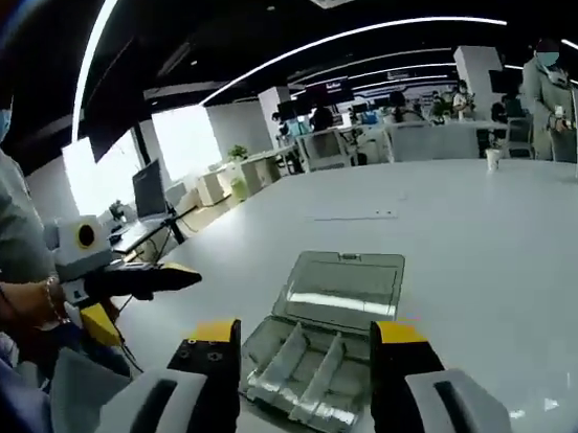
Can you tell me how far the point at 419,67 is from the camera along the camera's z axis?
162.75 inches

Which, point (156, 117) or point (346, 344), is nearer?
point (346, 344)

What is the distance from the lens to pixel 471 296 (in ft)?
0.735

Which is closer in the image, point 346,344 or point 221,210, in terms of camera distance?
point 346,344

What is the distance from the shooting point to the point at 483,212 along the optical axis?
0.390 metres

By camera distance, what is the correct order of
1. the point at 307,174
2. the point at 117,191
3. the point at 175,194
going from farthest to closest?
the point at 117,191, the point at 175,194, the point at 307,174

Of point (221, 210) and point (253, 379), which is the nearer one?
point (253, 379)

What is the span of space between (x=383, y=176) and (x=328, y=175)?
1.104ft

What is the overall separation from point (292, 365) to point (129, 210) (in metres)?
2.947

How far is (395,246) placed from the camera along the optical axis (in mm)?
411

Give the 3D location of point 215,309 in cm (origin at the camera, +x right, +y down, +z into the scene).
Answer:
(-14.7, 18.1, 39.1)

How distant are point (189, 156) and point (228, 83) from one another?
191.7 cm

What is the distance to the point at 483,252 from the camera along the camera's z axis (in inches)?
11.26

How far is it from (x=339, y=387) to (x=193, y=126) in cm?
556.8

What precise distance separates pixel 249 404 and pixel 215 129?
18.767 ft

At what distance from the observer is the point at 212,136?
5.025 metres

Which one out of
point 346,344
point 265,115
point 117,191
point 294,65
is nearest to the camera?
point 346,344

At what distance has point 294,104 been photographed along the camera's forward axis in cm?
358.4

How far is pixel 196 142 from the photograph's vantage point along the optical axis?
4.711m

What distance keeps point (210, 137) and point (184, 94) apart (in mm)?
1320

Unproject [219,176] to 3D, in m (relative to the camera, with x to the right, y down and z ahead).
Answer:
(-1.523, -0.887, 4.605)

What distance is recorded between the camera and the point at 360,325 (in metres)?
0.228

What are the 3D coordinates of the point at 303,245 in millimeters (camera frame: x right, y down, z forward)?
(35, 70, 533)
